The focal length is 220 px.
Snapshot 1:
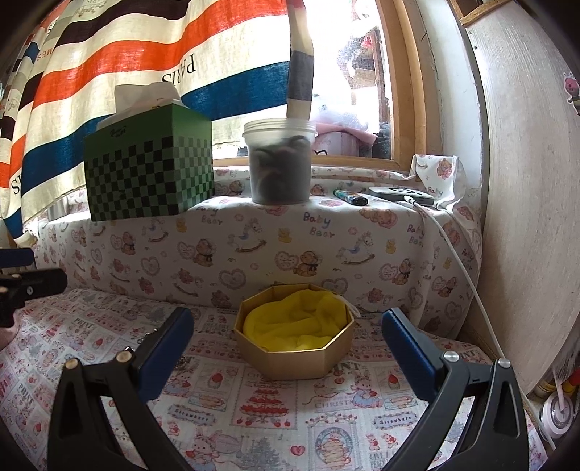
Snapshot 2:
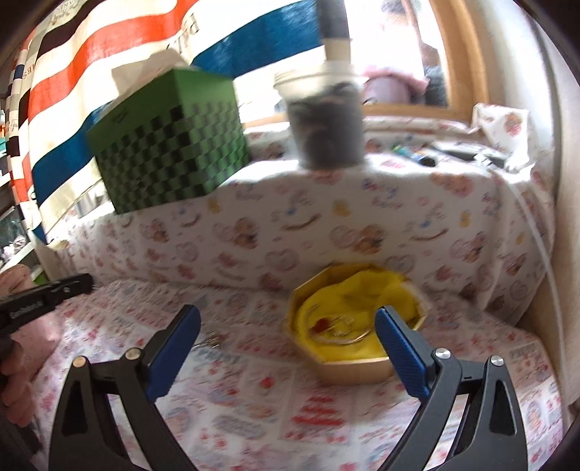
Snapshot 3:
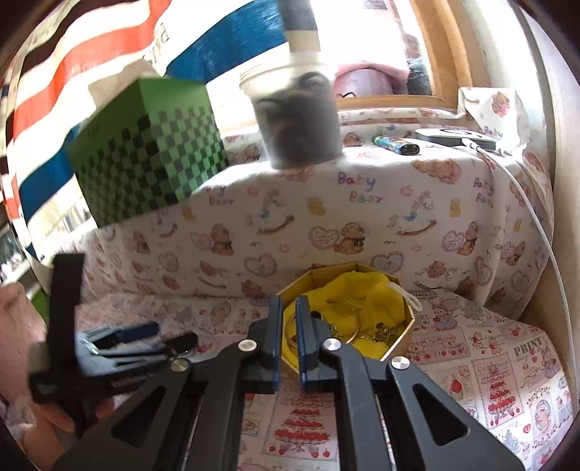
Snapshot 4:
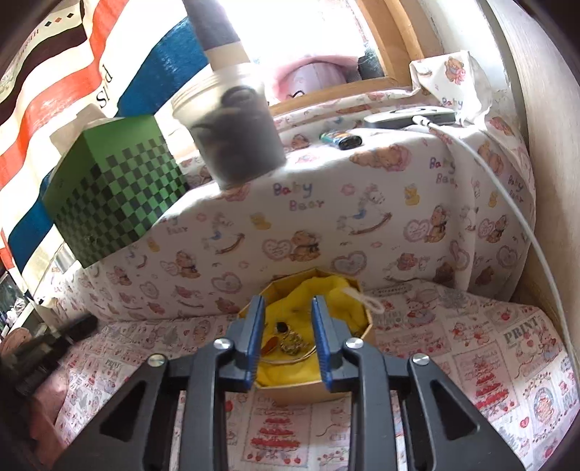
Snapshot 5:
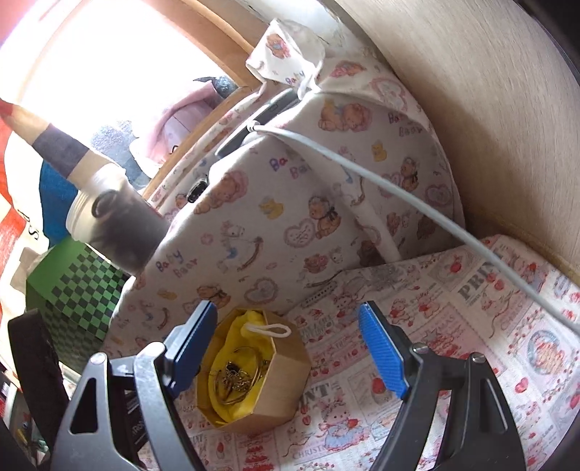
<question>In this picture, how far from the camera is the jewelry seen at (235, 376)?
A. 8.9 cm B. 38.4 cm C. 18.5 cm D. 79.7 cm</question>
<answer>C</answer>
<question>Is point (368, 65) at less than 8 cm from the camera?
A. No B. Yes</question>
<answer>A</answer>
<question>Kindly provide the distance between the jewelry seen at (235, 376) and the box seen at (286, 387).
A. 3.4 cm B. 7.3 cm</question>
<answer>B</answer>
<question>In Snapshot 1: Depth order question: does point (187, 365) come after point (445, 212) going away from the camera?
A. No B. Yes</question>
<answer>A</answer>
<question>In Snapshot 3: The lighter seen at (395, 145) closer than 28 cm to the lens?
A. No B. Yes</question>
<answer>B</answer>
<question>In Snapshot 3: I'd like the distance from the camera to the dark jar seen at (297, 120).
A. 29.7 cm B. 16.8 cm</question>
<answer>B</answer>
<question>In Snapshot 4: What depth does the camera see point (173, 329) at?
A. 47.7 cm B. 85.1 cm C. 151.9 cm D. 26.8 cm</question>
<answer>D</answer>
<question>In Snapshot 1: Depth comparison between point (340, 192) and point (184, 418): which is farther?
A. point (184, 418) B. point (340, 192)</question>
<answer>B</answer>
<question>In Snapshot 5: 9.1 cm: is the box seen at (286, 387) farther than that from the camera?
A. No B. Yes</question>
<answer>B</answer>
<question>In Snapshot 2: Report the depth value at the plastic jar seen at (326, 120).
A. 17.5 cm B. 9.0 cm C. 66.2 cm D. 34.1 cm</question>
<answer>A</answer>
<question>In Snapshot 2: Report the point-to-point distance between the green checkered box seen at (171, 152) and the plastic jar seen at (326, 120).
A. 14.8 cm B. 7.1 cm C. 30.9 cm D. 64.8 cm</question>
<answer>A</answer>
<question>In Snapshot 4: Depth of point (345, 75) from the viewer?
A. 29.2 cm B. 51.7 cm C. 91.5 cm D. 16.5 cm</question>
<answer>A</answer>
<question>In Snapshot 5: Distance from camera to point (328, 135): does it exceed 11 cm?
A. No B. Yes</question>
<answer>B</answer>
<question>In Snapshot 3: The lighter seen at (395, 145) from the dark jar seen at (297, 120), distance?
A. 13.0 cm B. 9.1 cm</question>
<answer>B</answer>
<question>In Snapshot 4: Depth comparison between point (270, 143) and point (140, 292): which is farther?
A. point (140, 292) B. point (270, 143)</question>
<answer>A</answer>
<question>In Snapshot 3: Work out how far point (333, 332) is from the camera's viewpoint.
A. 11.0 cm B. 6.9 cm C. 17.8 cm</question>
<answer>C</answer>
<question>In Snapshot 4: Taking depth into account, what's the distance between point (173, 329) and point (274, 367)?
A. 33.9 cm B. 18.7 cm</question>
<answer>B</answer>
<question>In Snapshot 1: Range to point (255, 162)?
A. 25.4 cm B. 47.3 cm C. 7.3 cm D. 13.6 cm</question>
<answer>A</answer>
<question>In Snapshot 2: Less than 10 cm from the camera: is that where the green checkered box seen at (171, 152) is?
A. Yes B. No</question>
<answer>B</answer>
